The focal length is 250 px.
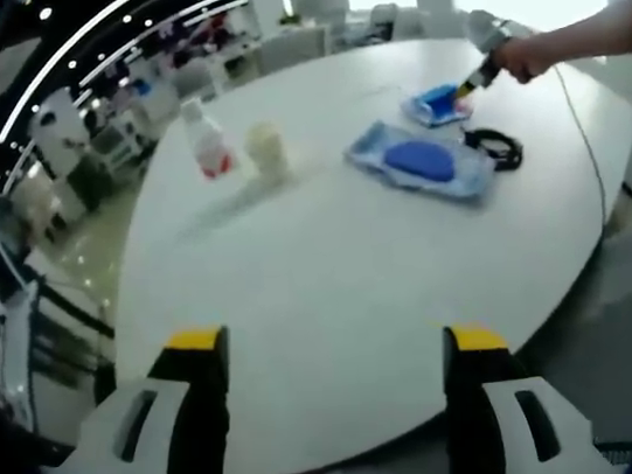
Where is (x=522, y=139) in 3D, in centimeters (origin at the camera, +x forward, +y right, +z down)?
(31.5, 38.3, -17.9)

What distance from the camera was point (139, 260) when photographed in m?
0.355

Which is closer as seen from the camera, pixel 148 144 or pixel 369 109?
pixel 369 109

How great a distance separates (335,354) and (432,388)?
94mm

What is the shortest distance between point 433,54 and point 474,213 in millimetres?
881

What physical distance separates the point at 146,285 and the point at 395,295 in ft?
1.161

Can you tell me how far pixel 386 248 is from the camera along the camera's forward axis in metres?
0.265

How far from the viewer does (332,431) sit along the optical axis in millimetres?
165

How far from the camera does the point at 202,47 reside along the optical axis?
353.2 centimetres

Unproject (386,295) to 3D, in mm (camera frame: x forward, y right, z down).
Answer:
(232, 68, 58)

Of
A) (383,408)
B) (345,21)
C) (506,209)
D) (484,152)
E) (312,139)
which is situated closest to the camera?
(383,408)

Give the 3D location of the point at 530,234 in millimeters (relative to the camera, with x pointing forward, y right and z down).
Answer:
(217, 259, 0)

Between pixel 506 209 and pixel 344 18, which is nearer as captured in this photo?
pixel 506 209

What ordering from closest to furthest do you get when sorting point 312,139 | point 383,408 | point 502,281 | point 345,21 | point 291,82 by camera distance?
point 383,408, point 502,281, point 312,139, point 291,82, point 345,21

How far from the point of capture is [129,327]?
0.900ft

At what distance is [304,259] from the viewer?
28.2 centimetres

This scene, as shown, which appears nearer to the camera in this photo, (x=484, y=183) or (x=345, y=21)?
(x=484, y=183)

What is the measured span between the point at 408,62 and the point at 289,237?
789 mm

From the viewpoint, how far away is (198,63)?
178.1 centimetres

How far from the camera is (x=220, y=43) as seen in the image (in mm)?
3625

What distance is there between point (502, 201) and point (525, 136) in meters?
0.221

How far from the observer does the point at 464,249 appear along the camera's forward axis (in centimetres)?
23.6

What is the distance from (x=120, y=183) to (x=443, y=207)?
3.460m
